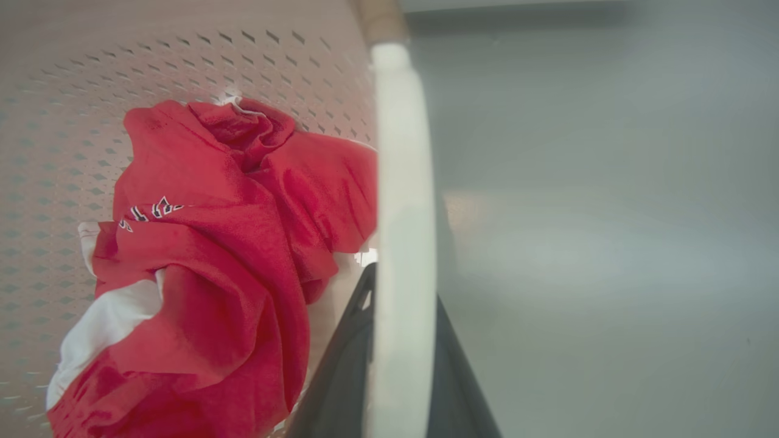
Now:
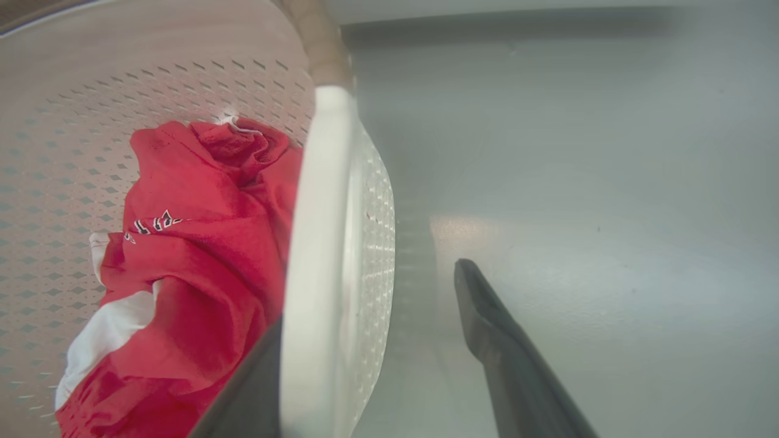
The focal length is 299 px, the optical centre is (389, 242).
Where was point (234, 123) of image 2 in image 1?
[237, 103]
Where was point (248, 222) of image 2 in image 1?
[255, 209]
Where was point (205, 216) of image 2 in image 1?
[208, 202]
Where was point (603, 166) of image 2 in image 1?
[610, 159]
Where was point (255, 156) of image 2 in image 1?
[260, 138]
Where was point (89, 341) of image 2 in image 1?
[85, 333]
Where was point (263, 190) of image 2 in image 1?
[269, 175]
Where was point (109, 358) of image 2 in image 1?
[108, 351]
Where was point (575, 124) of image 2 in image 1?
[583, 117]
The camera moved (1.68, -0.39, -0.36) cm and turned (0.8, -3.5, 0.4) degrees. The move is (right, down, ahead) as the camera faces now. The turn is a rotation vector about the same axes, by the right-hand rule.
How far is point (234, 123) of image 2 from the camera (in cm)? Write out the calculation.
In image 1: (237, 103)
Lens distortion: small
Without the rotation = (237, 103) rotated by (-0.8, 3.5, -0.4) degrees = (259, 113)
Parallax in x = 259 - 234 = 25 px
Pixels from centre = 259 - 389 = -130 px
Depth = (focal length * move right - pixels from centre * move ahead) / parallax = (299 * 1.68 - (-130) * (-0.36)) / 25 = (502.32 - 46.8) / 25 = 455.52 / 25 = 18.2 cm
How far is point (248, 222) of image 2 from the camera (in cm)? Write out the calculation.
In image 1: (255, 209)
Lens distortion: small
Without the rotation = (255, 209) rotated by (-0.8, 3.5, -0.4) degrees = (276, 215)
Parallax in x = 276 - 248 = 28 px
Pixels from centre = 276 - 389 = -113 px
Depth = (focal length * move right - pixels from centre * move ahead) / parallax = (299 * 1.68 - (-113) * (-0.36)) / 28 = (502.32 - 40.68) / 28 = 461.64 / 28 = 16.5 cm
